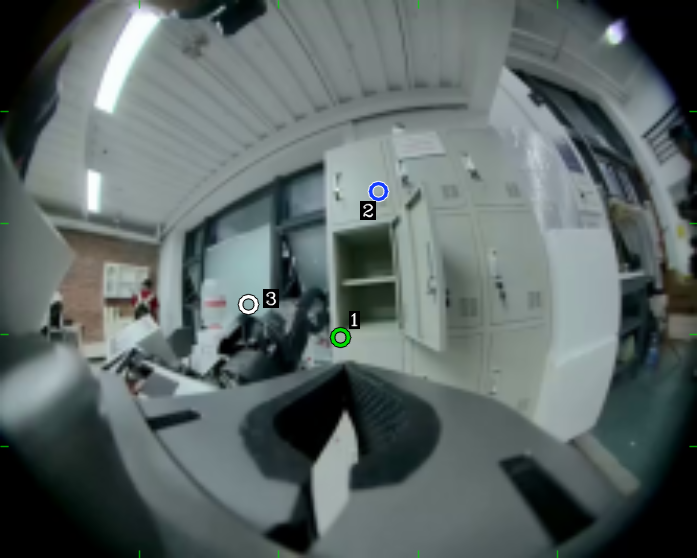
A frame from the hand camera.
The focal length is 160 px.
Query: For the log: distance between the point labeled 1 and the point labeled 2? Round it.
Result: 0.62 m
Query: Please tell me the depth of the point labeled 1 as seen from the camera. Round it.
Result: 0.63 m
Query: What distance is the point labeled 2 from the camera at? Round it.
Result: 0.64 m
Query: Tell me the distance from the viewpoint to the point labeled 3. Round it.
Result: 1.81 m
